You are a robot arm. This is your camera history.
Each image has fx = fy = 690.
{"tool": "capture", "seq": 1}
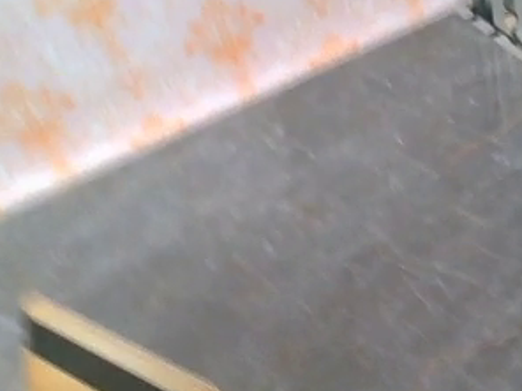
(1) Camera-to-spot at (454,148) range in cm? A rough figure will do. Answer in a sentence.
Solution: I'd estimate 39 cm.
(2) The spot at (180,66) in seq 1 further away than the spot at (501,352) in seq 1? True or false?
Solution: True
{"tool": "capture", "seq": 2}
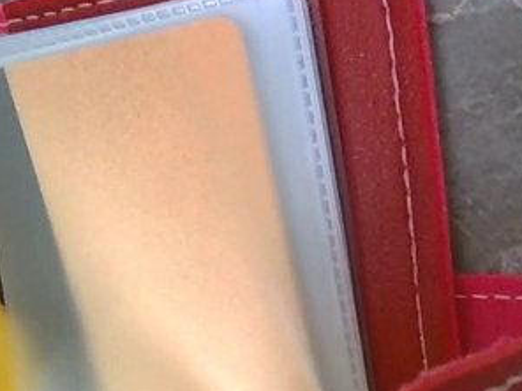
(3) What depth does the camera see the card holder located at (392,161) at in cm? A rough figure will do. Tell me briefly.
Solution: Maybe 8 cm.
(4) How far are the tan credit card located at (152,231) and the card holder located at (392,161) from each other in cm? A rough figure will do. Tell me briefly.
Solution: Roughly 3 cm.
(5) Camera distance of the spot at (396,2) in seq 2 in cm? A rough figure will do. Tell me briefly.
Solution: About 8 cm from the camera.
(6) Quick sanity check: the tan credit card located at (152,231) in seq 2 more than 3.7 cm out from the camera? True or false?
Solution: True
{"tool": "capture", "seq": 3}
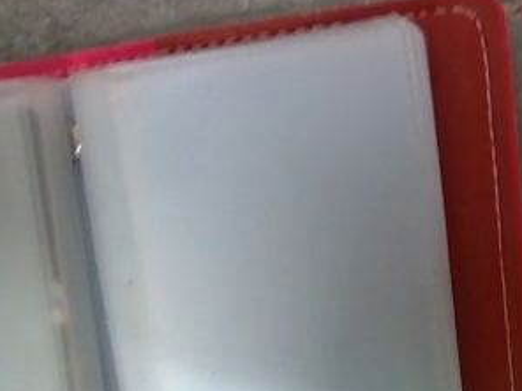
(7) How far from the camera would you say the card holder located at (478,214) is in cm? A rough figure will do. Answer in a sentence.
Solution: The card holder located at (478,214) sits about 10 cm away.
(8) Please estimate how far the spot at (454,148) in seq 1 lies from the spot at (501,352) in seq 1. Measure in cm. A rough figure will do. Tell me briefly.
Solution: Somewhere around 14 cm.
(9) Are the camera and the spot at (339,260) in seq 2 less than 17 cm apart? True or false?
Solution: True
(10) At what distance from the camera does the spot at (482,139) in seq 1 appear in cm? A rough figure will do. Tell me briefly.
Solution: Approximately 39 cm.
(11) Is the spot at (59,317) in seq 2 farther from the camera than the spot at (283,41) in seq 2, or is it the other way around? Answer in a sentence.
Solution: The spot at (59,317) in seq 2 is further.
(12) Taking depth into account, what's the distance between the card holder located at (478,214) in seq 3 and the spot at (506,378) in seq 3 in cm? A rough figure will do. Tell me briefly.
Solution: Approximately 3 cm.
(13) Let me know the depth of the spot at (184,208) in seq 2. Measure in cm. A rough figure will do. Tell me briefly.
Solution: 9 cm, roughly.
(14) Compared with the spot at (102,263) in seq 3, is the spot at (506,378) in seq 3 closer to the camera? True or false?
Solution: True
